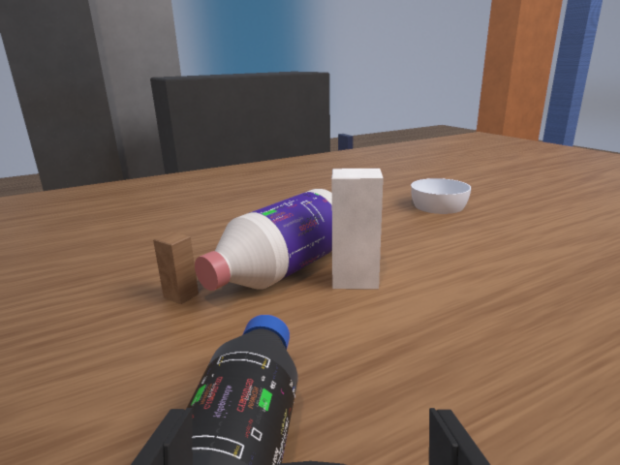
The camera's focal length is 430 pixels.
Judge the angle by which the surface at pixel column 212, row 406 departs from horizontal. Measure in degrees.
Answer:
10 deg.
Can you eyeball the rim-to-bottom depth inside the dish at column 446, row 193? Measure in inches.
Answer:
0.9 inches.
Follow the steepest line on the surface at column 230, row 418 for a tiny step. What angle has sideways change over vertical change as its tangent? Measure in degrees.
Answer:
79 deg.
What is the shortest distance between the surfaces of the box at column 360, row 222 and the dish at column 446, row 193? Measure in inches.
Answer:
7.4 inches.
